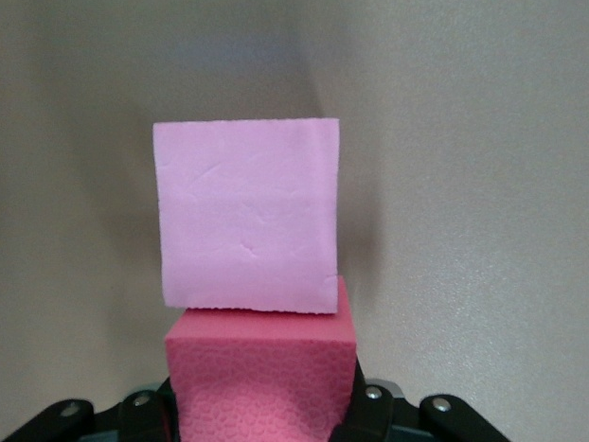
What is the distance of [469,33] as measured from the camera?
156 mm

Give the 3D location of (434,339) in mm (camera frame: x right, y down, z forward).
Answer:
(68, 58, 177)

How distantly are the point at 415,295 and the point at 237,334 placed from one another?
0.317ft

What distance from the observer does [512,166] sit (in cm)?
16.1

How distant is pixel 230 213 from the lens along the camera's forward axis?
4.78 inches

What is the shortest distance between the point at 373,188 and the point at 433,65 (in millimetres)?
59

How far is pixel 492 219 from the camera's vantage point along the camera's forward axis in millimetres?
165

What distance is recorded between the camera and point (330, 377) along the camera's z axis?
0.12 m

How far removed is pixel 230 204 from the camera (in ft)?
0.40

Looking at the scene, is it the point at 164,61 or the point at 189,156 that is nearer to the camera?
the point at 189,156

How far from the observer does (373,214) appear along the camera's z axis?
173mm

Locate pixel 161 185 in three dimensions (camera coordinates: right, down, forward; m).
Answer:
(-0.045, -0.012, 0.123)

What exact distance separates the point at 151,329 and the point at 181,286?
9.1cm

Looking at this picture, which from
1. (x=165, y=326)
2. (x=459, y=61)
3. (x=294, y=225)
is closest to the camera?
(x=294, y=225)

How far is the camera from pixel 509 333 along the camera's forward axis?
0.17 m

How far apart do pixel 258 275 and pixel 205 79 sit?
106 mm

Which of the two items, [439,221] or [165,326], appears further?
[165,326]
